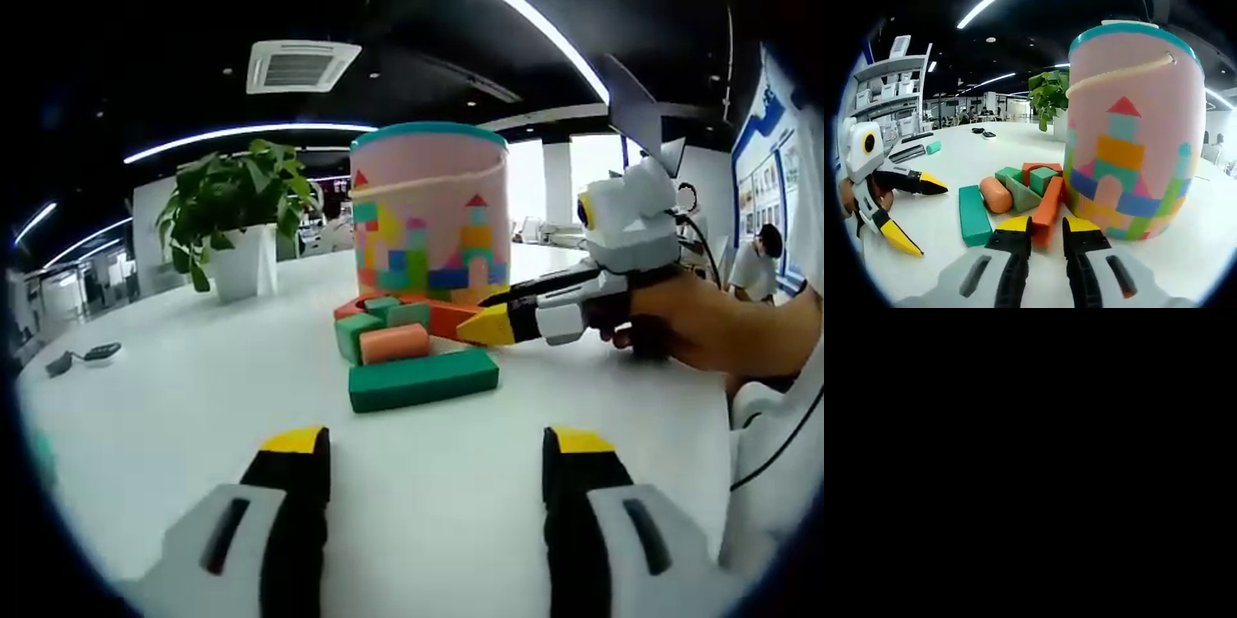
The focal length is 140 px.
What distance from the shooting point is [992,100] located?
16.868ft

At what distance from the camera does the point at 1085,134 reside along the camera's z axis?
0.117 m

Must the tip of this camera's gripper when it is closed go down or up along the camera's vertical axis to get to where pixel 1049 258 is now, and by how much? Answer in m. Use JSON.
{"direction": "down", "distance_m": 0.029}

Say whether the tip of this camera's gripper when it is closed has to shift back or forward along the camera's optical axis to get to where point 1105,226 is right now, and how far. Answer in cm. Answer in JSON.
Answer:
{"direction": "back", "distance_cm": 2.0}

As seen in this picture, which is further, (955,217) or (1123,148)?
(955,217)

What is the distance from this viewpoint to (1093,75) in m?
0.094

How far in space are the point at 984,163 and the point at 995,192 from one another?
0.557 feet

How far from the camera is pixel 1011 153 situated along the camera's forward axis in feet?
1.160

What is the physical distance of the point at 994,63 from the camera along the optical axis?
331.3 cm

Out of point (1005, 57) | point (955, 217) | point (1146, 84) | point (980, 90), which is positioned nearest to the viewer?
point (1146, 84)

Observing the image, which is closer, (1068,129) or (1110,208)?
(1110,208)

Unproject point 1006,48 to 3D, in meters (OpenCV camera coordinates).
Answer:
(-0.918, -2.791, 2.544)

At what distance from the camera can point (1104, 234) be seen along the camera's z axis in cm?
11.0

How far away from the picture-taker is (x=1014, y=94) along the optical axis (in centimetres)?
528.0

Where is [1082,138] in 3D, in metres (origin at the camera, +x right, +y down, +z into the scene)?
(0.037, -0.018, 0.122)

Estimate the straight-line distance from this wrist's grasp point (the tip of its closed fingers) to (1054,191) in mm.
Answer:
23

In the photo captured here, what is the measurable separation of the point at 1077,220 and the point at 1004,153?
28.8 centimetres

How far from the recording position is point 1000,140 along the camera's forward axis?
1.623 ft

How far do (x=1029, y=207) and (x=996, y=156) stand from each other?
21.3 centimetres

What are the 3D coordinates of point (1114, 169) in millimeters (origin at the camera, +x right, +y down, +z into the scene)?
(57, 10, 96)

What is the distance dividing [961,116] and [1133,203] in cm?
625.1

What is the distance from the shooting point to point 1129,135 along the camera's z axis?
0.082 metres

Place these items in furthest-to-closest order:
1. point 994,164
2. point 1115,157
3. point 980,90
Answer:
point 980,90 > point 994,164 > point 1115,157

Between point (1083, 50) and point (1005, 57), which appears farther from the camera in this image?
point (1005, 57)

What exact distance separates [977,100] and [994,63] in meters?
2.281

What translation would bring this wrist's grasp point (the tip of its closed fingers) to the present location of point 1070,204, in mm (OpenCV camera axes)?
(21, 1, 21)

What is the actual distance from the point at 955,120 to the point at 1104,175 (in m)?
6.350
